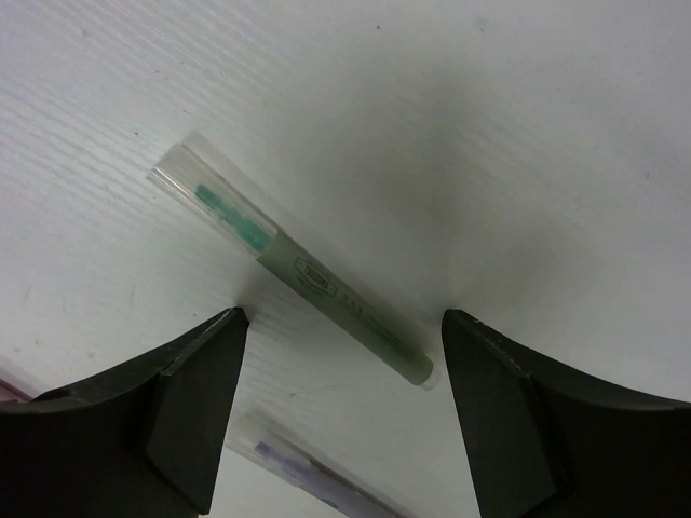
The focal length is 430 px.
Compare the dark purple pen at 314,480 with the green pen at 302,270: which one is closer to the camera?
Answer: the green pen
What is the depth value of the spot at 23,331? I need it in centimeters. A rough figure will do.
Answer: 15 centimeters
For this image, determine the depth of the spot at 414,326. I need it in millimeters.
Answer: 152 millimeters
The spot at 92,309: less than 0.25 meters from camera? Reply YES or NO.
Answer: YES
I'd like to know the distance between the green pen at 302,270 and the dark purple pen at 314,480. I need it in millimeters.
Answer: 112 millimeters
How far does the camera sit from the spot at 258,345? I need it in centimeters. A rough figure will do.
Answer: 16 centimeters
